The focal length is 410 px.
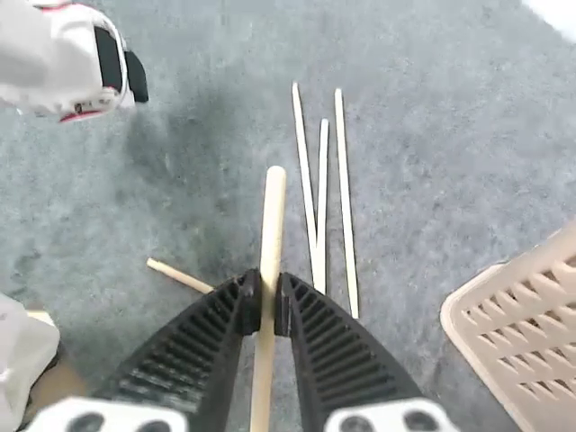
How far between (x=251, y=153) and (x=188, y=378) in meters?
0.247

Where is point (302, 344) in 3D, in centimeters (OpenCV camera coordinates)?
(0.5, 3.3, 10.0)

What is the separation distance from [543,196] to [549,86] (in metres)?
0.117

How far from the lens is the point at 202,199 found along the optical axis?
0.301m

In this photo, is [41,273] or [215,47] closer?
[41,273]

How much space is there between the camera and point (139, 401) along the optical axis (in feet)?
0.255

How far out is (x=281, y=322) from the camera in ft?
0.403

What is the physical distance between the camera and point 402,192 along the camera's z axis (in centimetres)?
30.9

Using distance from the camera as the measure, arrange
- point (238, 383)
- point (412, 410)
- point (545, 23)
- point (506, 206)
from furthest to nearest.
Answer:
point (545, 23) > point (506, 206) > point (238, 383) > point (412, 410)

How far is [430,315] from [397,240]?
0.179ft

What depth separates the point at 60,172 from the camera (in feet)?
1.016

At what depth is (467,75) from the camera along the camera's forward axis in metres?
0.363

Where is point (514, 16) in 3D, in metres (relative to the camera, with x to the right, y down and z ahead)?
(0.226, -0.191, 0.400)

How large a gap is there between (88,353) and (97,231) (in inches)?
3.23

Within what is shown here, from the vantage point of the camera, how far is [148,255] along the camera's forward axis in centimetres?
28.1

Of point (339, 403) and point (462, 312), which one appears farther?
point (462, 312)

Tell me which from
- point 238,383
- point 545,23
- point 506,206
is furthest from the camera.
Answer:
point 545,23

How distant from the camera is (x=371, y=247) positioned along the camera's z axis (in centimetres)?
28.8

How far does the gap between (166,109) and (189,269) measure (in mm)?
140

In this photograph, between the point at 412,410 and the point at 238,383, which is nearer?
the point at 412,410

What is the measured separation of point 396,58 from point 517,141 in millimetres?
124

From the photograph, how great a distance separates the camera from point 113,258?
0.279m

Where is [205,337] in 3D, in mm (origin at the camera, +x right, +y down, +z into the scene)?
(-19, 30, 98)
